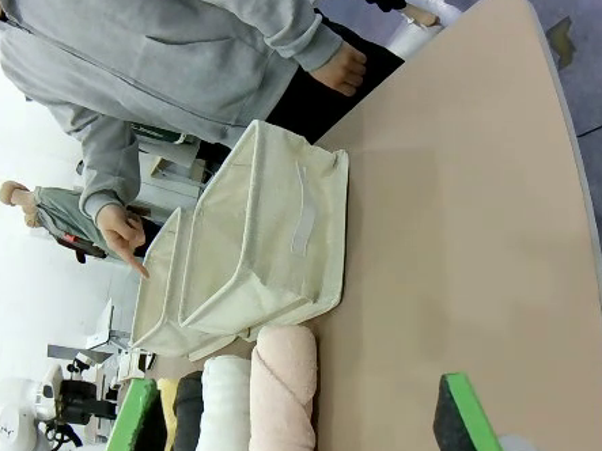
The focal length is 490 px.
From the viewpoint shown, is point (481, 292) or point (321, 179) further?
point (321, 179)

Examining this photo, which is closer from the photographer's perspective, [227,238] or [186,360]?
[227,238]

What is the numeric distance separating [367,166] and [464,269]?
22.5 centimetres

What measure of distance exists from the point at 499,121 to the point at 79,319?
17.358 feet

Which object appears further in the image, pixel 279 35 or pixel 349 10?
pixel 349 10

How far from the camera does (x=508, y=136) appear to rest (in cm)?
40.4

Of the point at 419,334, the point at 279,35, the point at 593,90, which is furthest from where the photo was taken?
the point at 593,90

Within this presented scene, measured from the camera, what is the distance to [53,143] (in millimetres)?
5521

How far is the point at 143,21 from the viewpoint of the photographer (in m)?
0.628

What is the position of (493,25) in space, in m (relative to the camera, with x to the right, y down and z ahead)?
(0.197, -0.210, 0.455)

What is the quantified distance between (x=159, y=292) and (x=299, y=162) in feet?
1.715

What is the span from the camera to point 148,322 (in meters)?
0.984

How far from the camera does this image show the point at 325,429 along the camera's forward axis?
0.521 m

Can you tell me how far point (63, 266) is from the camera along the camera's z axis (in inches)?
201.47

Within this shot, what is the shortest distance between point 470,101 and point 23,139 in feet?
20.311

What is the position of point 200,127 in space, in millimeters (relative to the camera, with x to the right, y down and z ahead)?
(-172, -170, 824)

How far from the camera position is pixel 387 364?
1.514 ft

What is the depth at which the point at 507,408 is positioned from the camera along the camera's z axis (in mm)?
326

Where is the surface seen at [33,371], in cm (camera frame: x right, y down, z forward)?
(-274.6, 144.3, 435.8)

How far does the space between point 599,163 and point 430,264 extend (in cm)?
104.7

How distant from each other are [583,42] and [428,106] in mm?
1189

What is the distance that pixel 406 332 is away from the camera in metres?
0.452

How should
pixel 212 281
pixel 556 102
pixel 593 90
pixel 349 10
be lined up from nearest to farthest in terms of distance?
pixel 556 102 < pixel 212 281 < pixel 593 90 < pixel 349 10
